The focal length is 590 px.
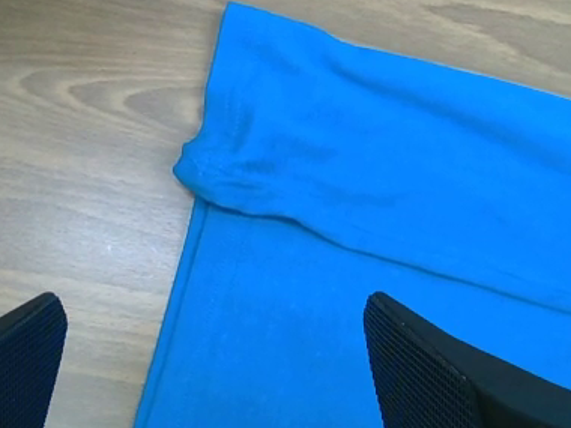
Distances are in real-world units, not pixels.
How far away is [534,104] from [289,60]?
0.125 meters

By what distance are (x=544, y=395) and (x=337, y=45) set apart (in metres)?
0.236

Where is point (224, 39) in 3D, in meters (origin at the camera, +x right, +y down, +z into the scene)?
(-0.030, -0.084, 0.285)

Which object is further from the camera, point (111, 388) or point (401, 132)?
point (401, 132)

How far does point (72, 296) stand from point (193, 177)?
79 millimetres

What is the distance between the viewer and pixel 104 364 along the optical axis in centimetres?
26.3

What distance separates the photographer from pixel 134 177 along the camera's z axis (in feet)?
0.908

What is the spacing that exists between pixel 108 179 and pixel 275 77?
94 millimetres

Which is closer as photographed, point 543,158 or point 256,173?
point 256,173

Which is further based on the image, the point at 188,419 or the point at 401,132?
the point at 401,132

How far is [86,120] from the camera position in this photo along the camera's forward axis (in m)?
0.277

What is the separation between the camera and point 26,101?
0.900 ft

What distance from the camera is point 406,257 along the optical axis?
0.288 m

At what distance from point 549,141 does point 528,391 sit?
246mm

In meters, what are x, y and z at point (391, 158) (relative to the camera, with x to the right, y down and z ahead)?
(0.051, -0.027, 0.292)

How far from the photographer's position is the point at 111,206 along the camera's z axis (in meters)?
0.273

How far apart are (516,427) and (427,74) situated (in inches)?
9.80

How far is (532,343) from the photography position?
292mm

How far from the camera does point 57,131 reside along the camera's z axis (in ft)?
0.901

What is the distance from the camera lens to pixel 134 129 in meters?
0.280

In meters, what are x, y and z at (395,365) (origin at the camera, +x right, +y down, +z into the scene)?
(0.023, 0.032, 0.125)
